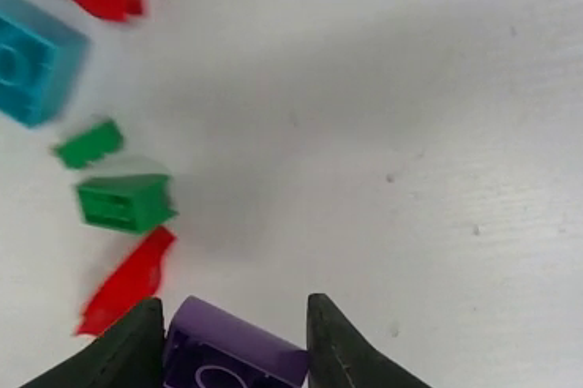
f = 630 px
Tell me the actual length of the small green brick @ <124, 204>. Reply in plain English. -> Looks like 3.4 centimeters.
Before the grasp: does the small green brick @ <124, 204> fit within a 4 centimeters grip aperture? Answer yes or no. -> yes
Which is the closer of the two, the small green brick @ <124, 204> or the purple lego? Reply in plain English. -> The purple lego is closest.
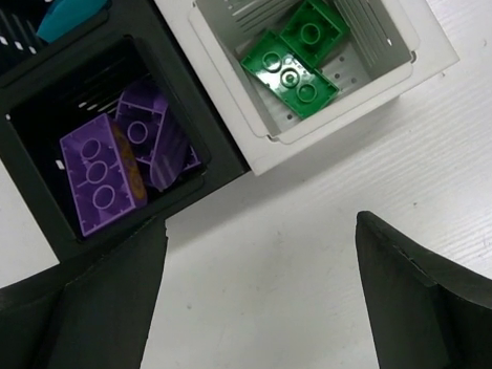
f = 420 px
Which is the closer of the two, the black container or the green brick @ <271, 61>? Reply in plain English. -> The black container is closest.
